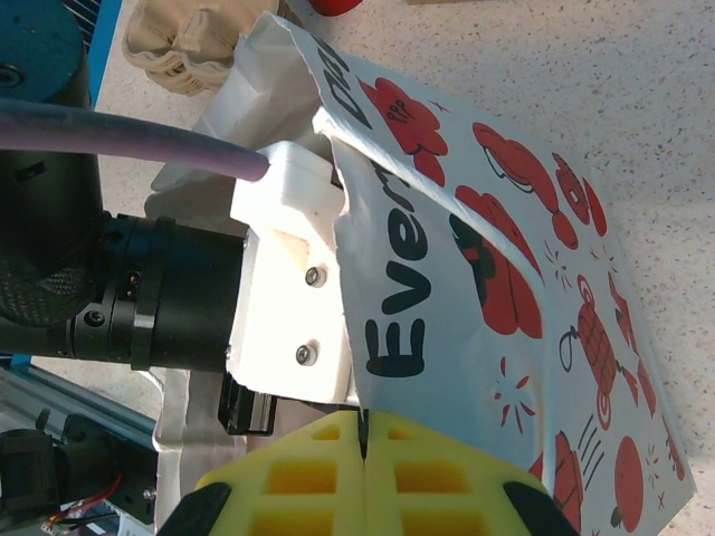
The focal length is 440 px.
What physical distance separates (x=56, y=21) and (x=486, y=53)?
37.2 cm

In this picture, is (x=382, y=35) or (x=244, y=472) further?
(x=382, y=35)

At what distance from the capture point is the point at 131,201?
60.3 centimetres

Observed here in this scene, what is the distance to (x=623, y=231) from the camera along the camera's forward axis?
316mm

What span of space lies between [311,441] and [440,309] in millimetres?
50

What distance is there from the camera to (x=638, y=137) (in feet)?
1.06

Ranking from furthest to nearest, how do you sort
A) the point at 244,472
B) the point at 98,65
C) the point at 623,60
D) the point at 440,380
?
the point at 98,65
the point at 623,60
the point at 440,380
the point at 244,472

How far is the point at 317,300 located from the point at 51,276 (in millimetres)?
76

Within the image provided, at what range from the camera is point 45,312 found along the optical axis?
0.13 meters

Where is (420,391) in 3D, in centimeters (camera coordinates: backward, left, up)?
(-10.1, -1.4, -2.8)

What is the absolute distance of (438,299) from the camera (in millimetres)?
112

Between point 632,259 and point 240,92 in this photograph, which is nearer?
point 240,92

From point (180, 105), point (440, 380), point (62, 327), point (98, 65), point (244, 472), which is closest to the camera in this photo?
point (244, 472)

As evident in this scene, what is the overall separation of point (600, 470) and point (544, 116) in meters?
0.28

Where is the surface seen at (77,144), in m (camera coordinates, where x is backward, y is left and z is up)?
(-0.077, 0.050, 0.023)

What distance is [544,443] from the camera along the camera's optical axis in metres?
0.14

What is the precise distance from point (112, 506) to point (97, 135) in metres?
0.58

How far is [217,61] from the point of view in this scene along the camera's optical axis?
0.42 m

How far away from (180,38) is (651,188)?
46.7 cm

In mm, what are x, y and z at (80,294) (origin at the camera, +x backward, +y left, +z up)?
(-136, 87, -7)

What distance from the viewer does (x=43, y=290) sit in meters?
0.12

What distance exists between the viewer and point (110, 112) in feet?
2.19

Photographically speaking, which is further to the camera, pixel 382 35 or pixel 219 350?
pixel 382 35
